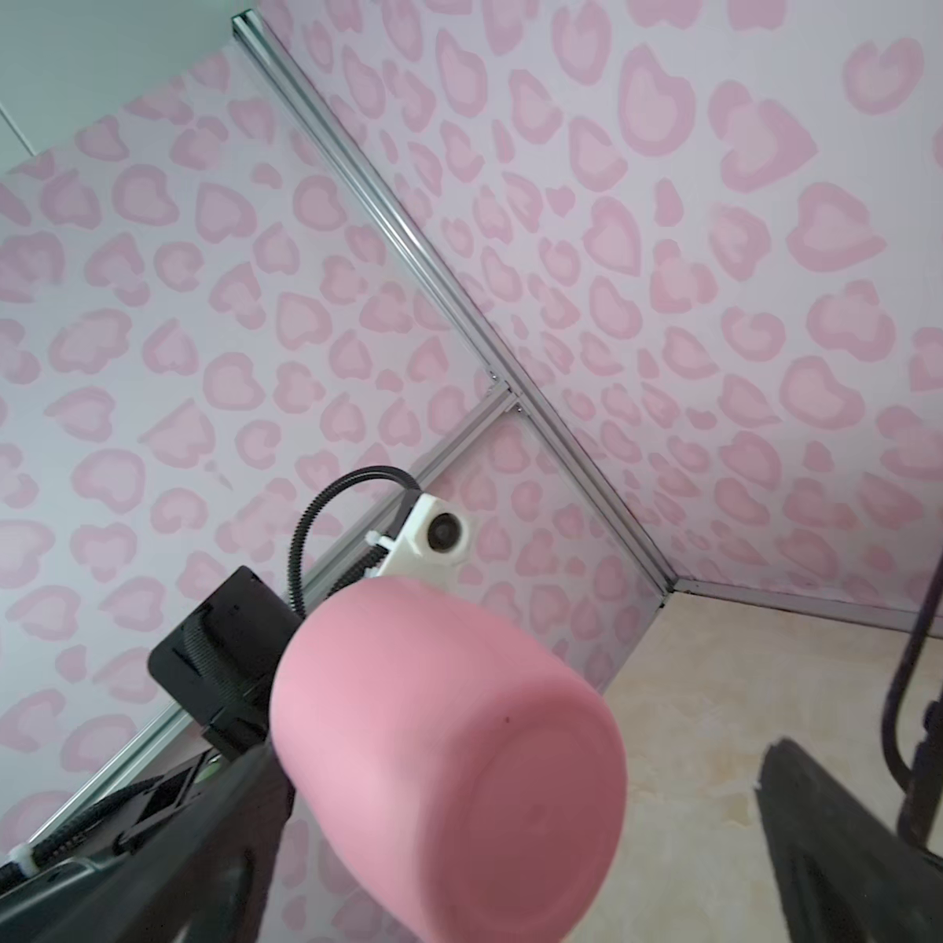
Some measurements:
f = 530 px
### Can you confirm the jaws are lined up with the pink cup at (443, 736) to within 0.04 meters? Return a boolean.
True

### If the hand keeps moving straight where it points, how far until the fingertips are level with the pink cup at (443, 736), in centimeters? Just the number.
1.6

